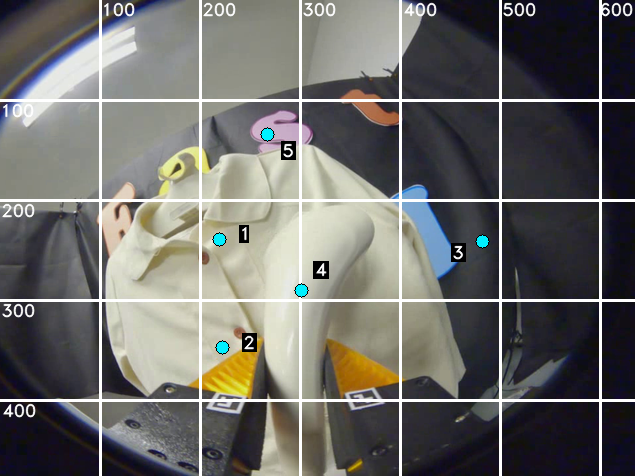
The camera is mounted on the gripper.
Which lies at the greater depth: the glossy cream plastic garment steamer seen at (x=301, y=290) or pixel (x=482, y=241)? Pixel (x=482, y=241)
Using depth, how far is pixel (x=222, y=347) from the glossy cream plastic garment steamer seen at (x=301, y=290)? Approximately 15.3 cm
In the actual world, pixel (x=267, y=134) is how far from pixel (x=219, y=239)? Approximately 58.5 cm
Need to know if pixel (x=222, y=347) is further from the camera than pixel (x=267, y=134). No
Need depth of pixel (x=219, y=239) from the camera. Approximately 21.2 cm
